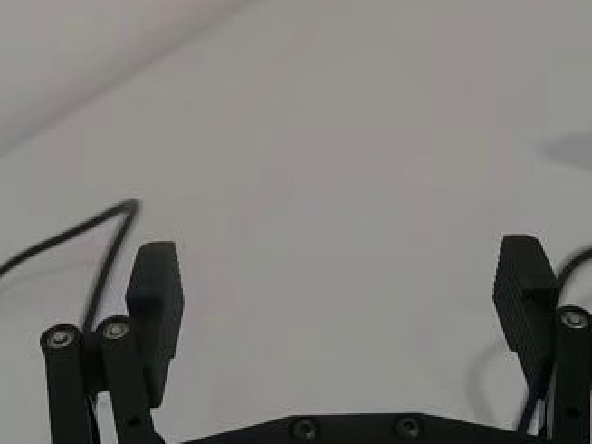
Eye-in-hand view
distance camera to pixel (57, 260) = 423mm
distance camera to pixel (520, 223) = 359mm
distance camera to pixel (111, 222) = 433mm
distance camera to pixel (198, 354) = 355mm
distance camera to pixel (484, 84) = 434mm
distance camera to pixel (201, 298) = 378mm
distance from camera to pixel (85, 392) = 147mm
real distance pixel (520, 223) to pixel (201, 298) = 169mm
